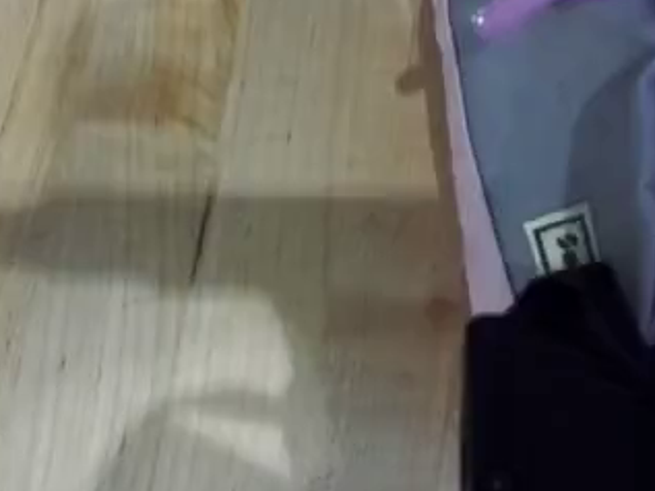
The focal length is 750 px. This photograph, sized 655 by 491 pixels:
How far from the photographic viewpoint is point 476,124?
20.5 cm

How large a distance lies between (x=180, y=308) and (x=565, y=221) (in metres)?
0.132

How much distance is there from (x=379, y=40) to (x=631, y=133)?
12.2 centimetres

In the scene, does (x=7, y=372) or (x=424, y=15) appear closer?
(x=7, y=372)

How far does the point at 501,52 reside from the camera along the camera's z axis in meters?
0.200

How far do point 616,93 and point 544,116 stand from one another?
2.0 cm

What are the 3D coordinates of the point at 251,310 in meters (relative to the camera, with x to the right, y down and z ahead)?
(-0.025, 0.022, 0.260)

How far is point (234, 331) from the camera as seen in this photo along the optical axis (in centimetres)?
25.8

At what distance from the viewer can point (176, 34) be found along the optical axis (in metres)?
0.267

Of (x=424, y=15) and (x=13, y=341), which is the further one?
(x=424, y=15)

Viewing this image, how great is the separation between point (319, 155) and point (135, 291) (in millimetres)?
75

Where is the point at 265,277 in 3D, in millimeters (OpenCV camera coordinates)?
(-20, 11, 261)

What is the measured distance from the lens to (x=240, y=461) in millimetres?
254

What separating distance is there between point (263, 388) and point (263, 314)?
2.5 centimetres

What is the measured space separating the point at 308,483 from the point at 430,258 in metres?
0.086

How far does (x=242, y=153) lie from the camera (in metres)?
0.265

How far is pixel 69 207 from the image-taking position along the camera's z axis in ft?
0.848

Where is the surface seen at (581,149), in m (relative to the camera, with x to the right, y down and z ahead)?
(0.065, -0.025, 0.185)

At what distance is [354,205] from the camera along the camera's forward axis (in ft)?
0.873

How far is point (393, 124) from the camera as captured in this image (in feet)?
0.887
